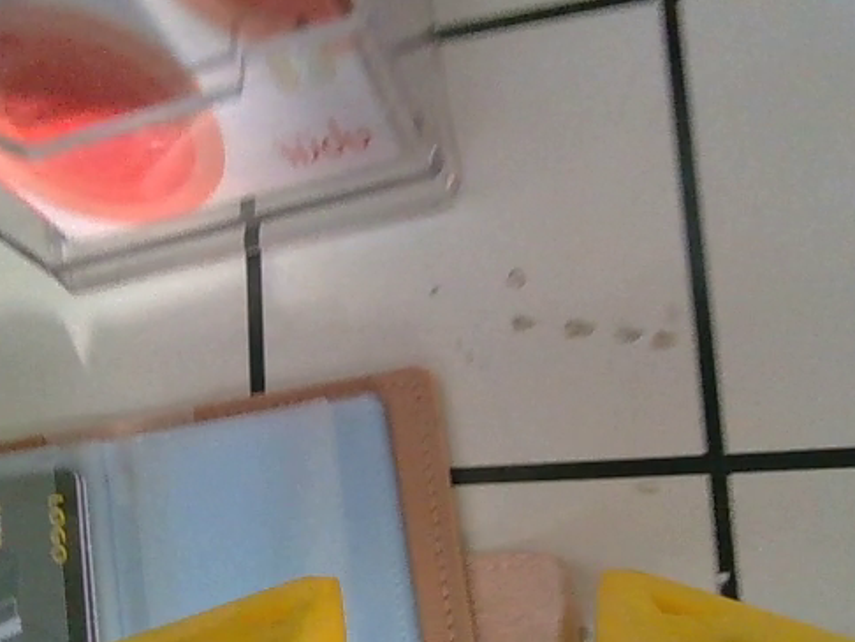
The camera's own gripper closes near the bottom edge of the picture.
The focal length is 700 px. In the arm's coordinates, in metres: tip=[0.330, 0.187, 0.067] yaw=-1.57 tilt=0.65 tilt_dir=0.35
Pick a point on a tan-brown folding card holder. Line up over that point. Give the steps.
Tan-brown folding card holder: at (241, 507)
Going straight down, the gripper lands at: (530, 557)
Offset right in the image ≈ -0.064 m
Offset up in the image ≈ 0.010 m
Image right, in the arm's axes = (cos(yaw), sin(yaw)) = (cos(-1.57), sin(-1.57)) = (0.001, -1.000)
Image up, in the arm's axes = (-sin(yaw), cos(yaw)) = (1.000, 0.001)
Move = offset right * image right + offset up * image up = -0.064 * (0.001, -1.000) + 0.010 * (1.000, 0.001) = (0.010, 0.064) m
Goal = tip + move = (0.330, 0.187) + (0.010, 0.064) = (0.340, 0.251) m
Length of the move = sqrt(0.010^2 + 0.064^2) = 0.065 m
Lined up before moving (within 0.02 m)? 0.065 >= 0.02, so no
